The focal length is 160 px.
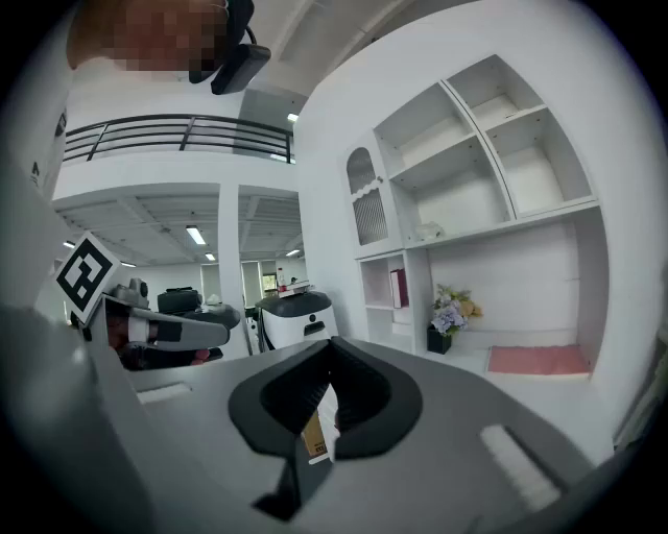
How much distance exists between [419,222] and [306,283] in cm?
80.7

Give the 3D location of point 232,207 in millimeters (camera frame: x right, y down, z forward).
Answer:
(-1069, -599, 1462)

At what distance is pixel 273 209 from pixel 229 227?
128.9cm

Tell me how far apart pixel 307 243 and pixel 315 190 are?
0.597 m

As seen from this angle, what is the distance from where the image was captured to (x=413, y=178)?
0.625 metres

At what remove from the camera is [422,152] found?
688 mm

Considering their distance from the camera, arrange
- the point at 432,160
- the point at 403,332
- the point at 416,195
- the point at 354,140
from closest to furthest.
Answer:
the point at 432,160 < the point at 416,195 < the point at 403,332 < the point at 354,140

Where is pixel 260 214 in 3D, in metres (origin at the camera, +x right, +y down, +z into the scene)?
(-1.324, -0.897, 2.673)

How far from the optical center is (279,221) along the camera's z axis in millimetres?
3132

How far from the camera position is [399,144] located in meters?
0.759

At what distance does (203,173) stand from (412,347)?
231.4 centimetres

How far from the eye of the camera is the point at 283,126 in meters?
1.923

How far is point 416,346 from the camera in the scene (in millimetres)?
586

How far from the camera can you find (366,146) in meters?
0.687

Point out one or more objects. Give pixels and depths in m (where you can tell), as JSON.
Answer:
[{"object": "pink mat", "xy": [541, 359]}, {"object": "book", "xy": [398, 288], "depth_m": 0.633}]

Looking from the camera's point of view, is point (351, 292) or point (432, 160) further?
point (351, 292)

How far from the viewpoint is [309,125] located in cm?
158.8

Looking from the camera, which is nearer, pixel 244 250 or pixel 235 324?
pixel 235 324
